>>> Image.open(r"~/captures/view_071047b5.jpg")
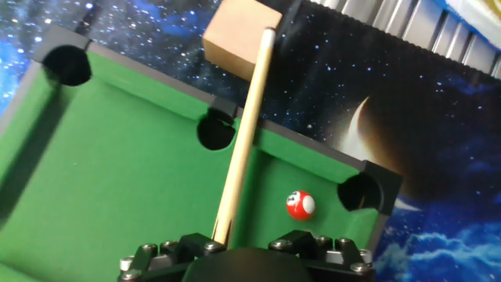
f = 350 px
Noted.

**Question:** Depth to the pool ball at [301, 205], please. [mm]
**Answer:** Depth: 301 millimetres.

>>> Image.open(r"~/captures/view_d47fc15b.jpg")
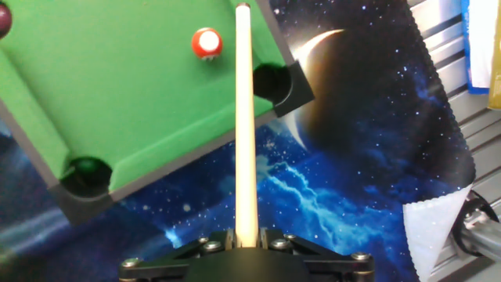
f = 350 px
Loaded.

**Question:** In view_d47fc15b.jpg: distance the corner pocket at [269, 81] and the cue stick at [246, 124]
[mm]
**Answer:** Best guess: 149 millimetres.

